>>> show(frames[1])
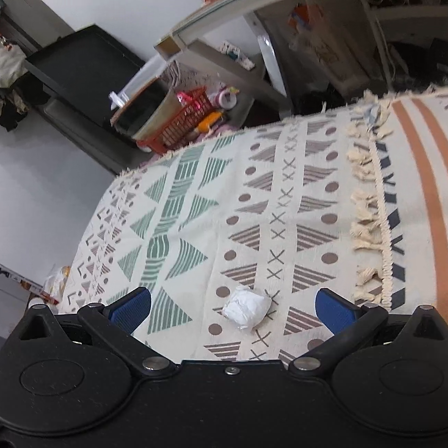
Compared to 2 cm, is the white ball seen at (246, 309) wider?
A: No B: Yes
B: Yes
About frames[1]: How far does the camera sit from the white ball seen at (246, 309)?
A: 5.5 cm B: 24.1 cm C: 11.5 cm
B: 24.1 cm
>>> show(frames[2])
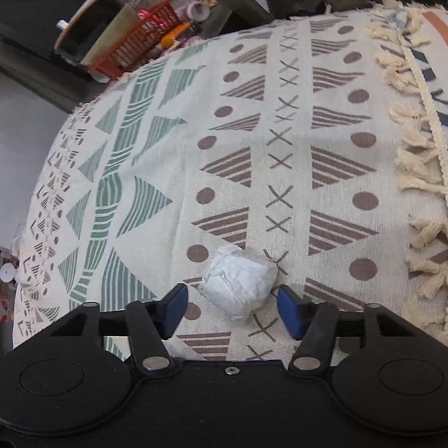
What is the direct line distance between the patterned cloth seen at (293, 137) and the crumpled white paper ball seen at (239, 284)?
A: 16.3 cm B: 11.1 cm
B: 11.1 cm
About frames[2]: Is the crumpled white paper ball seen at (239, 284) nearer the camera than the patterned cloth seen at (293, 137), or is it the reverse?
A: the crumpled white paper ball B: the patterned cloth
A: the crumpled white paper ball
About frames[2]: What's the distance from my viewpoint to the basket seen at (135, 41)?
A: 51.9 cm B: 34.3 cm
B: 34.3 cm
